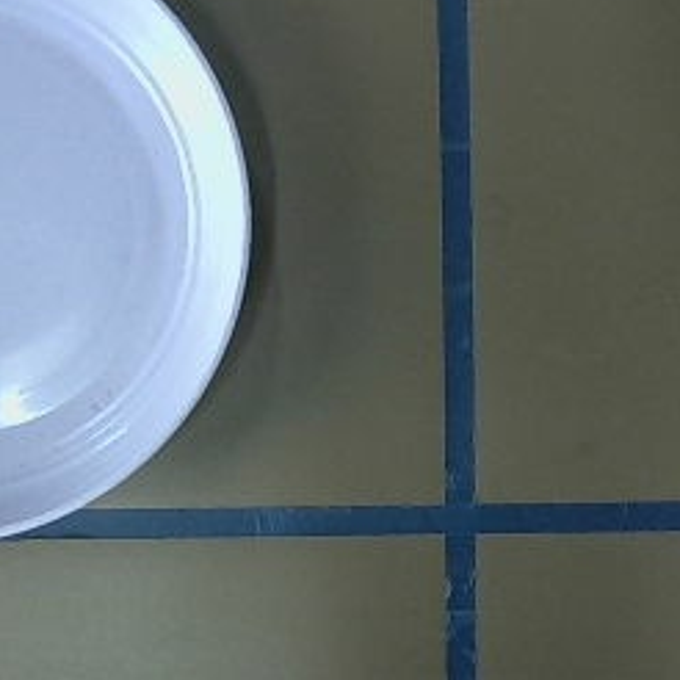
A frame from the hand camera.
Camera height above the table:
0.416 meters.
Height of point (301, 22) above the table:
0.000 meters.
